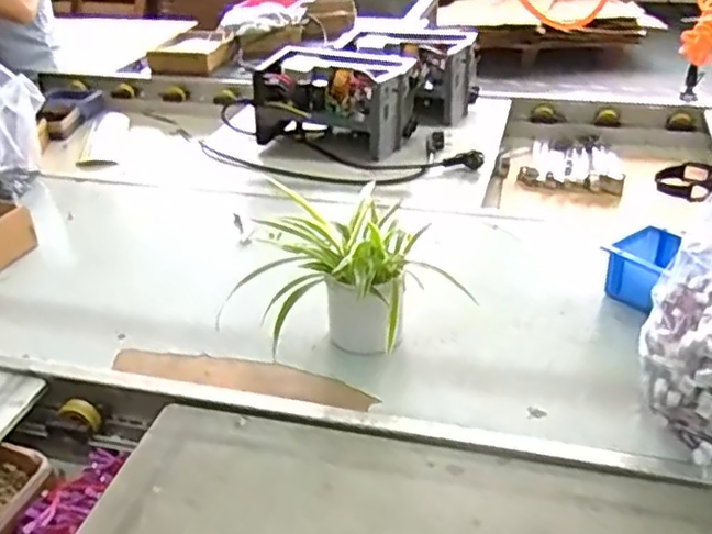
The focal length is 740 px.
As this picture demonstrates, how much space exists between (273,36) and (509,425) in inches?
64.60

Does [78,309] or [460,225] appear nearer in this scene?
[78,309]

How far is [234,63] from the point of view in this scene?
2013 mm

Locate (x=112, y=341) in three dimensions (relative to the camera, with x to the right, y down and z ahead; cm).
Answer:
(-30.7, 9.4, 93.0)

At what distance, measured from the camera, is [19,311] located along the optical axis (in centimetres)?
100.3

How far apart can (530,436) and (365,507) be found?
0.188 meters

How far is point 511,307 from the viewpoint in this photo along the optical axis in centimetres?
94.8

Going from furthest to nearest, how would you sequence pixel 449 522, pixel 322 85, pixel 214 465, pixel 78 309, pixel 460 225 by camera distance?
pixel 322 85 → pixel 460 225 → pixel 78 309 → pixel 214 465 → pixel 449 522

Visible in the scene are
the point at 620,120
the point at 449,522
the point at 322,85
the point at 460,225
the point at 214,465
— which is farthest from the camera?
the point at 620,120

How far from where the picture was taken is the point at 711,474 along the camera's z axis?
2.285ft

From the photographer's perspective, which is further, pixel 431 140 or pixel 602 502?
pixel 431 140

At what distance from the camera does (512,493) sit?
2.282 feet

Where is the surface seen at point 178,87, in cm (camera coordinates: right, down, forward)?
(-45.9, -46.5, 190.7)

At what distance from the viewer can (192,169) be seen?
1661 mm

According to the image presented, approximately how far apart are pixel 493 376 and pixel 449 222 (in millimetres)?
332

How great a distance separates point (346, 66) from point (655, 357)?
921mm

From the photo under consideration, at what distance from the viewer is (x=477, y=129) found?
1.534 m

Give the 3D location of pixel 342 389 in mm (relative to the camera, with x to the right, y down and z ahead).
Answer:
(-16, 139, 834)

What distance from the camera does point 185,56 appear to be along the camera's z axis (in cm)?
197.3

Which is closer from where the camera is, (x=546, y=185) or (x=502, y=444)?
(x=502, y=444)

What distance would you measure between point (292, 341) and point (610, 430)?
373mm

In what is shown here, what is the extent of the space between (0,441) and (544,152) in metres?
1.195

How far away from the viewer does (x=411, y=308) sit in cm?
94.5
